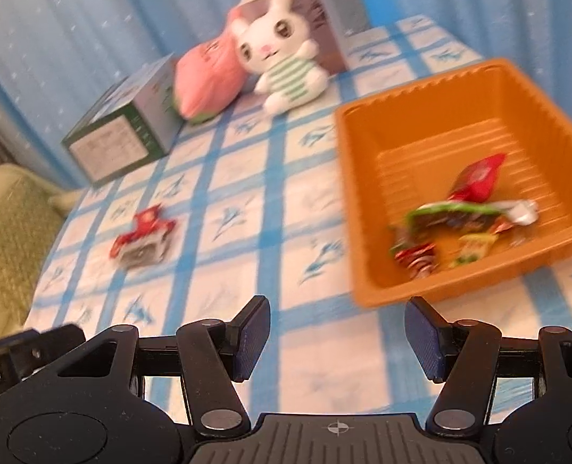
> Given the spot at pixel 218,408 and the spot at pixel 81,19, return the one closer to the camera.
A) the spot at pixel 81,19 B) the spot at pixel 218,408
B) the spot at pixel 218,408
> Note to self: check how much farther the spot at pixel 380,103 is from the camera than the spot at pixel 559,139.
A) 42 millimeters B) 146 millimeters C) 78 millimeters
B) 146 millimeters
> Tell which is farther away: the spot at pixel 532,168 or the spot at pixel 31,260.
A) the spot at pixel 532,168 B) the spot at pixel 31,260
B) the spot at pixel 31,260
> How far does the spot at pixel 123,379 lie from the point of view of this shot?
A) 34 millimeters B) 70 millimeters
B) 70 millimeters
